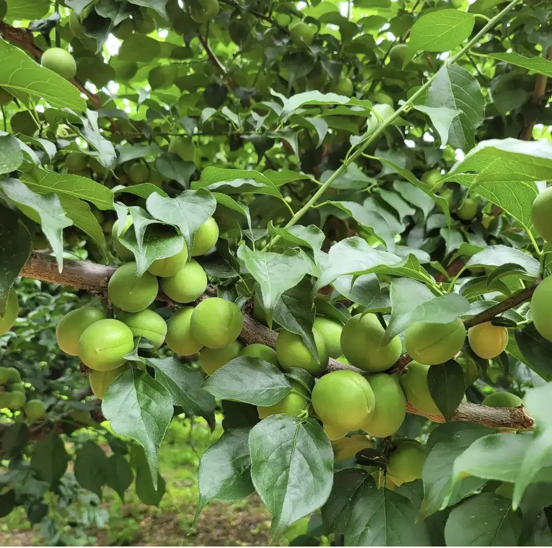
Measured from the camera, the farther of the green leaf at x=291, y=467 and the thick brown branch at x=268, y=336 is the thick brown branch.
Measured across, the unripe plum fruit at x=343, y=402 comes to 3.9 cm.
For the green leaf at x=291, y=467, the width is 4.8 cm.
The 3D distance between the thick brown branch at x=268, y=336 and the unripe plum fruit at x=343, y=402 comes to 10.9 cm.
